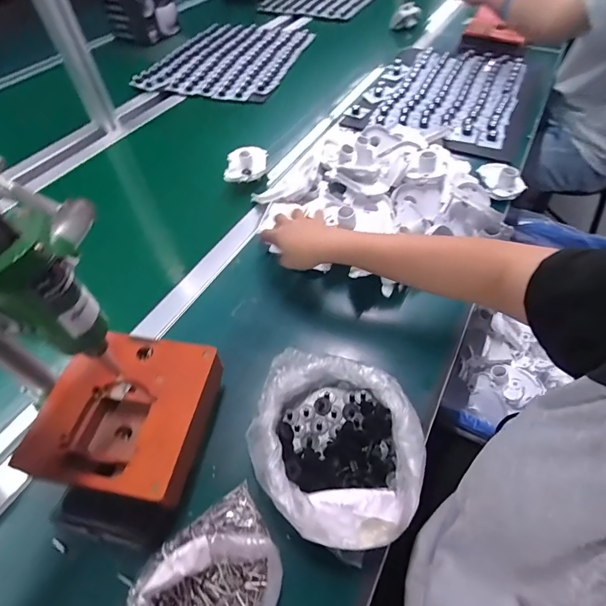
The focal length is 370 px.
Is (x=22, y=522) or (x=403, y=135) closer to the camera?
(x=22, y=522)

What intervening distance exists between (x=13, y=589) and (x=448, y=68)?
117.2 centimetres

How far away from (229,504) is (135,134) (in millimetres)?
847

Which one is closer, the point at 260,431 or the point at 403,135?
the point at 260,431

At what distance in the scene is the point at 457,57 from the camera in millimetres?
884

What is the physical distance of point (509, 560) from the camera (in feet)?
0.851

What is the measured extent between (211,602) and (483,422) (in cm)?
43.2

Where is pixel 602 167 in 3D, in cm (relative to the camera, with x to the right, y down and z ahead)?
(76.4, -34.7, 94.9)

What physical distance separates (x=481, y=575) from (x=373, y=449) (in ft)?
0.440

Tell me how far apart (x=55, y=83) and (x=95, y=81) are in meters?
0.144

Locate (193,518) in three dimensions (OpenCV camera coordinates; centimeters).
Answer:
(-10.8, 21.3, 36.7)

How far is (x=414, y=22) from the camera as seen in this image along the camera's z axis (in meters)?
1.049

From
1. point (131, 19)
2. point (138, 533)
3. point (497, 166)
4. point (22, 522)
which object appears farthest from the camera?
point (131, 19)

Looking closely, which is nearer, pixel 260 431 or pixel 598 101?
pixel 260 431

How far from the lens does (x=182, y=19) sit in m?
1.304

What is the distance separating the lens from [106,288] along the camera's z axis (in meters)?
1.057

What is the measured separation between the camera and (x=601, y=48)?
2.462 feet

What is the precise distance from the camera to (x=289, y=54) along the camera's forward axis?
1020 millimetres

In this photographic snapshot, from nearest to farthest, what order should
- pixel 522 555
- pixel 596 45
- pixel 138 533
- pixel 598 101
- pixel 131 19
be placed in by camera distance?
1. pixel 522 555
2. pixel 138 533
3. pixel 596 45
4. pixel 598 101
5. pixel 131 19

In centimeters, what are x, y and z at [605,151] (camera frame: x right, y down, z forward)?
(74.2, -37.2, 91.3)

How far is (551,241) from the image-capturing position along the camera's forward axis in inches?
31.53

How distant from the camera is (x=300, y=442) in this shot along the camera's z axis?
1.330 ft

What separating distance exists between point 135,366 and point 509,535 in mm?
359
